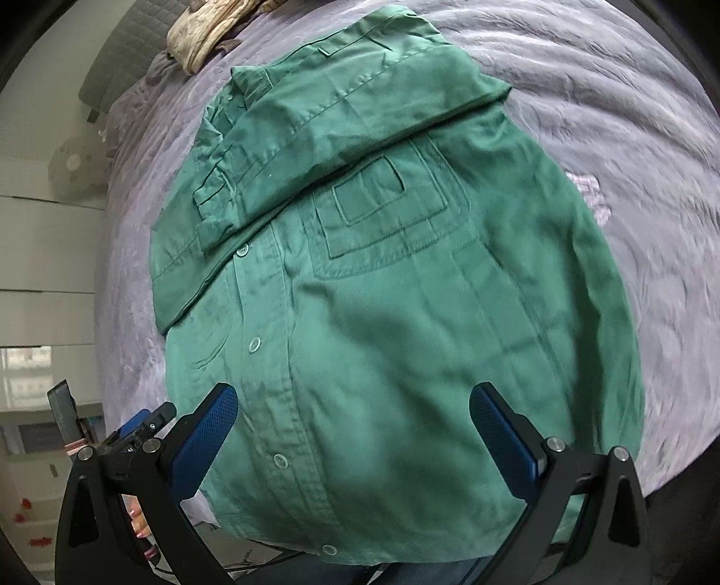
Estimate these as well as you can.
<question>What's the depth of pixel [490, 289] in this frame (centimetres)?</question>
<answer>Around 14.7 centimetres.</answer>
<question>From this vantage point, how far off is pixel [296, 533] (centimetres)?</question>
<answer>Around 20.2 centimetres.</answer>
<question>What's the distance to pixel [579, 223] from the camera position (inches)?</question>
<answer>Around 4.9 inches.</answer>
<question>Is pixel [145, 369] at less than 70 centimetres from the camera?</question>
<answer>Yes.</answer>
